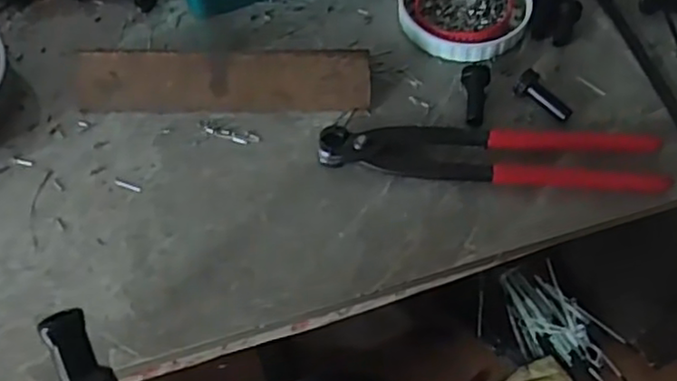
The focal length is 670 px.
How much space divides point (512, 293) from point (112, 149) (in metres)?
0.90

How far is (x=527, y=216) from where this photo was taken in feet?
1.24

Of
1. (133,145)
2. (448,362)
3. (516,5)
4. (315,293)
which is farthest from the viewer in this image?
(448,362)

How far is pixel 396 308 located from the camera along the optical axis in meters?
1.13

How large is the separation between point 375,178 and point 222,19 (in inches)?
6.90

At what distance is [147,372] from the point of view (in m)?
0.35

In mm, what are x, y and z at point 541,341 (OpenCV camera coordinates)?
(345, 256, 1132)

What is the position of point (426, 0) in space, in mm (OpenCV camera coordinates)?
(62, -134, 466)

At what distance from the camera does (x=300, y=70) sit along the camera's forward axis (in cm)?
41.7

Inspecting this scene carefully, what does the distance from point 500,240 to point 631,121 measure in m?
0.12

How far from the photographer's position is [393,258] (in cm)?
36.4

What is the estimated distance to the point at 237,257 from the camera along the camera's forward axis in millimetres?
369

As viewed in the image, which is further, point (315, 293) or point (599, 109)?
point (599, 109)

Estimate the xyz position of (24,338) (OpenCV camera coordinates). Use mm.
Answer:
(-158, 75, 347)

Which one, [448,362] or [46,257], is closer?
[46,257]

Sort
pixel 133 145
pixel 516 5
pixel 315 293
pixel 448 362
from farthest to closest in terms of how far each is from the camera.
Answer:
pixel 448 362
pixel 516 5
pixel 133 145
pixel 315 293

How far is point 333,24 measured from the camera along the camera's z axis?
467mm

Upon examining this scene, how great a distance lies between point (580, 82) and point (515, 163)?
0.285 ft

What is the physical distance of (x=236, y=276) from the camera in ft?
1.19

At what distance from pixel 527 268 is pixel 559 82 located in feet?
2.56

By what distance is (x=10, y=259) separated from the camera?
0.37m

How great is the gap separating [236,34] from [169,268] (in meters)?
0.18

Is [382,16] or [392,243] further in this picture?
[382,16]
